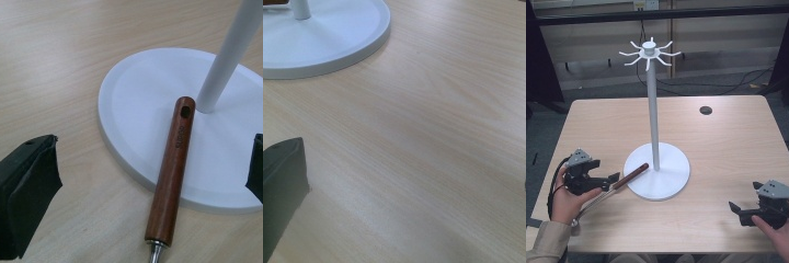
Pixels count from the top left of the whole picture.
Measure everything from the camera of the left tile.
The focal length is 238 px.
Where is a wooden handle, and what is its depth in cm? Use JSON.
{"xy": [172, 169], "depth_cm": 17.3}
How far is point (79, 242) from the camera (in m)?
0.151
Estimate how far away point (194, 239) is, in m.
0.162
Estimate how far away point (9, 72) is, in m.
0.242
